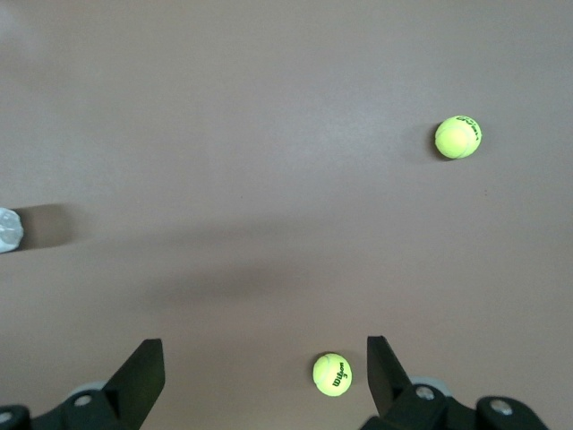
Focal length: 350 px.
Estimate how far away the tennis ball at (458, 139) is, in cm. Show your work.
Actual size: about 6.4 cm
Endpoints: (458, 116), (458, 158)
Size in pixels = 158 - 116 = 42 px
Depth = focal length * actual size / size in pixels = 350 * 6.4 / 42 = 53.3 cm
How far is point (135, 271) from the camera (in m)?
0.627
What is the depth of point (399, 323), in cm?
62.9
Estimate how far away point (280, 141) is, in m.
0.590
